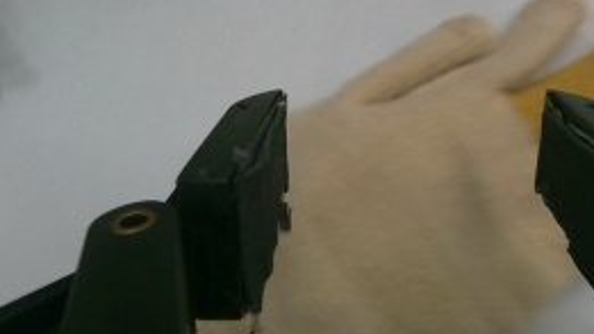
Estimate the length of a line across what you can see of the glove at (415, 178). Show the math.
Real span ≈ 8.6 cm
Endpoints: (337, 97), (537, 305)
Span in pixels = √((537 - 337)² + (305 - 97)²) = 289 px
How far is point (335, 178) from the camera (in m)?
0.143
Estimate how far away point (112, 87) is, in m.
0.182
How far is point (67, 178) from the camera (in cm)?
16.4
